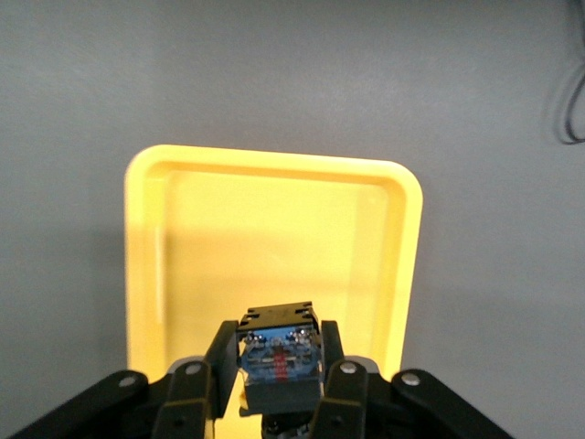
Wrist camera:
depth reading for the yellow tray near (x=274, y=229)	35 centimeters
the point at (x=271, y=386) depth (from camera)	15 centimeters
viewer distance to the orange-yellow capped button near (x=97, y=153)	not visible
depth reading for the point at (x=356, y=106)	33 centimeters
